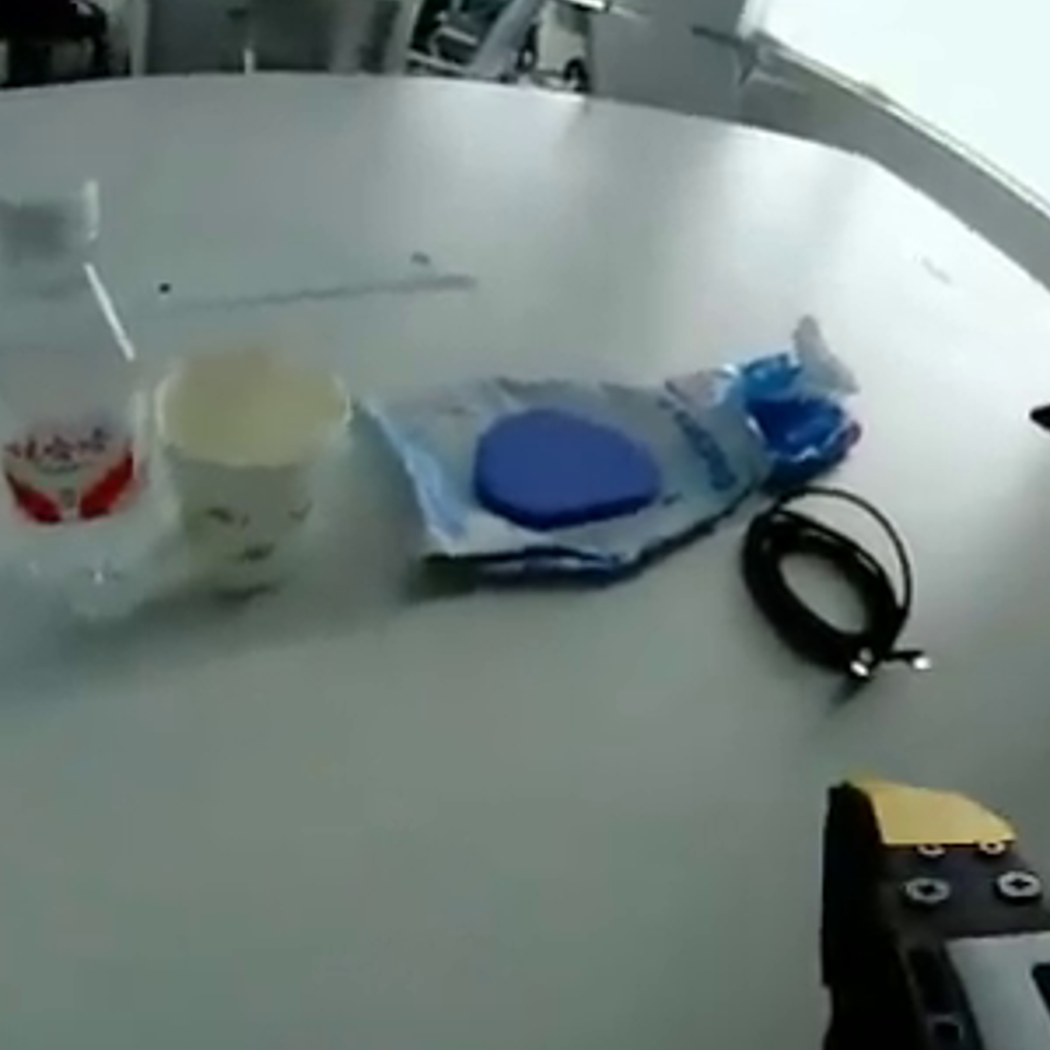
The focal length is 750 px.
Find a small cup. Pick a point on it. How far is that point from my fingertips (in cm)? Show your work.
Where the fingertips would meet: at (415, 732), depth ≈ 12.4 cm
Small cup: at (253, 421), depth ≈ 27.7 cm
Ahead = object depth − fingertip depth = 27.7 − 12.4 = 15.3 cm
Right of the fingertips ≈ -6.4 cm
Down from the fingertips ≈ -5.9 cm
Straight-line distance = √(ahead² + right² + down²) = √(15.3² + (-6.4)² + (-5.9)²) = 17.6 cm
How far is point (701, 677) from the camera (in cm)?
30.3
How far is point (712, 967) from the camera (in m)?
0.209
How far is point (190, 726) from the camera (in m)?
0.257
